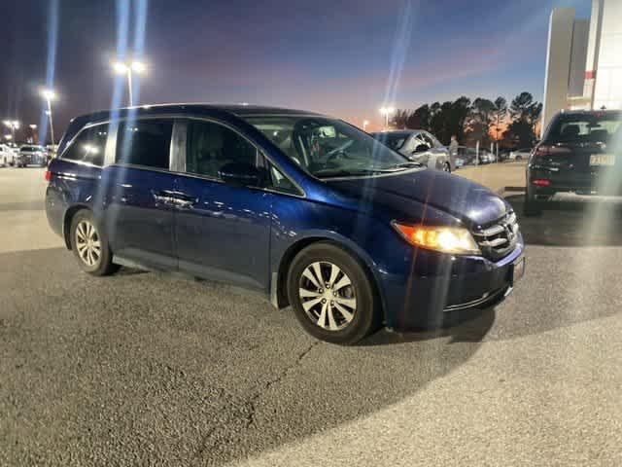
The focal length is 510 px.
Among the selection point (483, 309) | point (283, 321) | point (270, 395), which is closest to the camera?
point (270, 395)

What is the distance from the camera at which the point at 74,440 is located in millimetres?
2445

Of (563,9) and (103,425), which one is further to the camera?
(563,9)

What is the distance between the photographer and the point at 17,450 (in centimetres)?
237

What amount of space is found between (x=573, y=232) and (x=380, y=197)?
208 inches

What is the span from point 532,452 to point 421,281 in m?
1.17

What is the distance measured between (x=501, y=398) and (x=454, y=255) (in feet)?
2.94

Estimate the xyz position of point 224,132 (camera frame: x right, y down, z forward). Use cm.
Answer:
(-71, -83, 415)

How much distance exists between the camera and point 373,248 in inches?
128

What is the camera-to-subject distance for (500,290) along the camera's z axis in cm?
352

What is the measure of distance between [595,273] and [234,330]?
12.5 ft

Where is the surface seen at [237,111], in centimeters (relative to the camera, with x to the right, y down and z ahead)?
(-62, -103, 427)

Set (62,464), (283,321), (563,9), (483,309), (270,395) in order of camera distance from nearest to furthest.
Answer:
(62,464) < (270,395) < (483,309) < (283,321) < (563,9)

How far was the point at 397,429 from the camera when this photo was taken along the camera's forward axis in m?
2.54

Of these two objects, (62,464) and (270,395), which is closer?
(62,464)

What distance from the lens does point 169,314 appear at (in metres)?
4.20

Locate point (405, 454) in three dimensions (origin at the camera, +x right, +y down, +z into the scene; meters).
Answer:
(0.44, 1.02, 2.33)

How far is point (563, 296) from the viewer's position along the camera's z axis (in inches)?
180

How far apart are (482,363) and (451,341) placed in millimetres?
370

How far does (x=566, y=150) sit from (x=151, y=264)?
6.42 meters

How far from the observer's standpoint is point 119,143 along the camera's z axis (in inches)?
193

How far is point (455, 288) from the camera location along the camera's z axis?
3.24 meters
